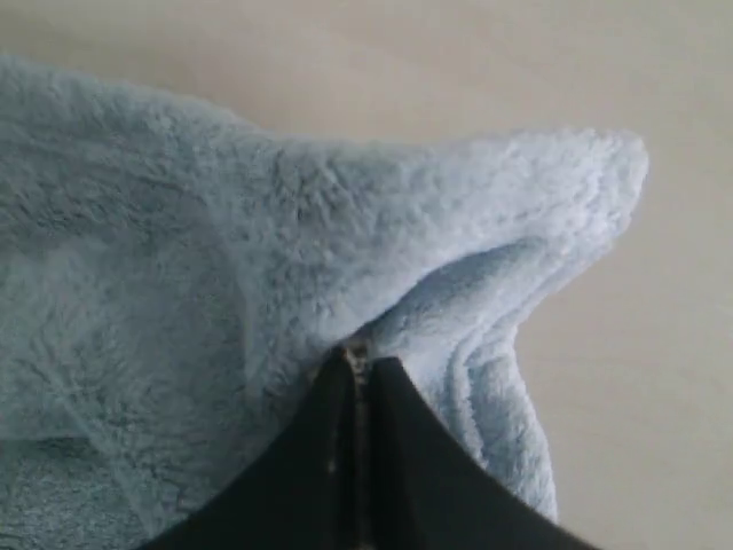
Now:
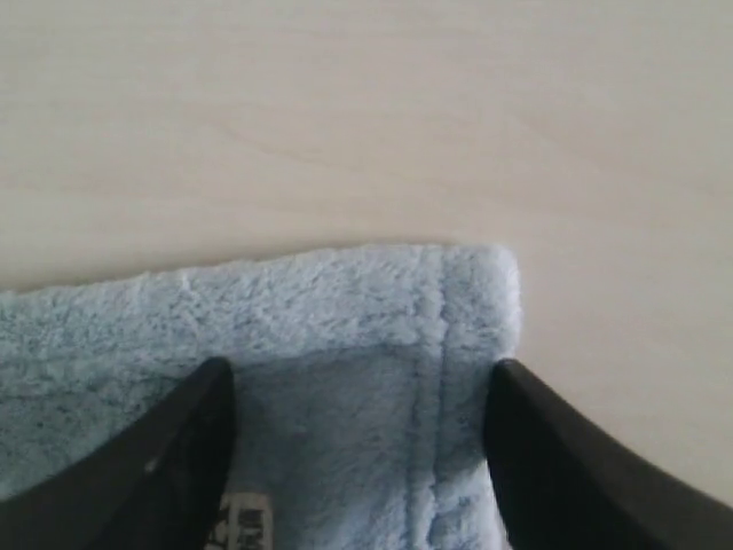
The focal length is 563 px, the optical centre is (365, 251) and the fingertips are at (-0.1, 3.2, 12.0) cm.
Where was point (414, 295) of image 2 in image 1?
[579, 185]
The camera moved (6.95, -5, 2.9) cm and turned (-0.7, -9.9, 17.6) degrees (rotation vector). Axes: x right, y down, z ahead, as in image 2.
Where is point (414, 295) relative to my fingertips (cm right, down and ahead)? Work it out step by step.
In image 1: (579, 185)
Lens distortion: small
With the camera's turn undone = (579, 185) rotated by (0.7, 9.9, -17.6) degrees = (663, 90)
Parallax in x = 663 − 414 = 249 px
Pixels from centre = 663 − 365 = 298 px
Depth = (focal length × move right − pixels from centre × move ahead) / parallax = (563 × 6.95 − 298 × 2.9) / 249 = (3912.85 − 864.2) / 249 = 3048.65 / 249 = 12.2 cm
Right of the camera = (x − centre x) × depth / focal length = (414 − 365) × 12.2 / 563 = 1.1 cm
Down from the camera = (y − centre y) × depth / focal length = (295 − 251) × 12.2 / 563 = 1.0 cm
Offset = (right, down, depth) − fingertips = (1.1, 1.0, 12.2) − (-0.1, 3.2, 12.0) = (1.2, -2.2, 0.2) cm
Is that point where the fingertips would close? no
